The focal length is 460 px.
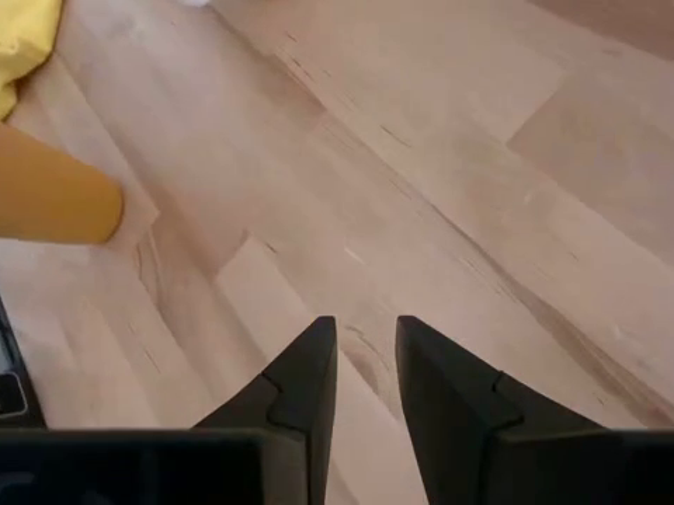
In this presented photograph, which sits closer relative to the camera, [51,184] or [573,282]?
[573,282]

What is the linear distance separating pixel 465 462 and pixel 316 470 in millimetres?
24

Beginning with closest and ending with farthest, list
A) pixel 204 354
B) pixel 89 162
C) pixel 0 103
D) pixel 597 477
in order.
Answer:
1. pixel 597 477
2. pixel 204 354
3. pixel 89 162
4. pixel 0 103

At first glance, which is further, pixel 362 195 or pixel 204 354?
pixel 204 354

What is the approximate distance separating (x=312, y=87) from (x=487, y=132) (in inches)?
4.78

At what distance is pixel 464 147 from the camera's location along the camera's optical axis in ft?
0.802

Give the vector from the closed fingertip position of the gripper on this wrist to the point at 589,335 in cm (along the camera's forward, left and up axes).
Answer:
(9.3, -10.3, -1.8)

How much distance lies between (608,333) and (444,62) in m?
0.166

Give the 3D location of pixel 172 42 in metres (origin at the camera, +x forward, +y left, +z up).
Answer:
(0.378, 0.138, 0.176)

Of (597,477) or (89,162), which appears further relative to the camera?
(89,162)

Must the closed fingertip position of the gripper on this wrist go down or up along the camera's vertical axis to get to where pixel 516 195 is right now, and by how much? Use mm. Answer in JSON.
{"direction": "up", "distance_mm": 48}

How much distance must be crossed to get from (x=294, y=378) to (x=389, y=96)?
9.13 inches

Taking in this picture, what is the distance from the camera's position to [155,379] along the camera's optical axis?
31.8cm

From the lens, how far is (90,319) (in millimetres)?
363

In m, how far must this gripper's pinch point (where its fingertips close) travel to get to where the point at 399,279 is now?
0.141

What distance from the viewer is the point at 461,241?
0.236m

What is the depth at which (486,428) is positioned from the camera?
0.205 feet

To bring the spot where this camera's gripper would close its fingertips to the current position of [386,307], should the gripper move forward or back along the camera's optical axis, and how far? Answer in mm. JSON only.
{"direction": "forward", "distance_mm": 139}

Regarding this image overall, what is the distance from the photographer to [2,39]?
0.459 meters

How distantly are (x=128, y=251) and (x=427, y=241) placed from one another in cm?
24.0

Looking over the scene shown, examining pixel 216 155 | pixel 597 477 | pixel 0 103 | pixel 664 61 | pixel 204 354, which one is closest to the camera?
pixel 597 477

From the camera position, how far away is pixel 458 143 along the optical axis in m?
0.247

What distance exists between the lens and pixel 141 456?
0.035m

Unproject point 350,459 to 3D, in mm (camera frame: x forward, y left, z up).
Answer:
(242, -7, -111)

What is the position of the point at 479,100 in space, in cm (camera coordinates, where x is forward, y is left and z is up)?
(24.6, -7.7, 8.2)

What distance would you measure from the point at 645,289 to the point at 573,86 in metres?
0.103

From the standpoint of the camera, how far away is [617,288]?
0.658 ft
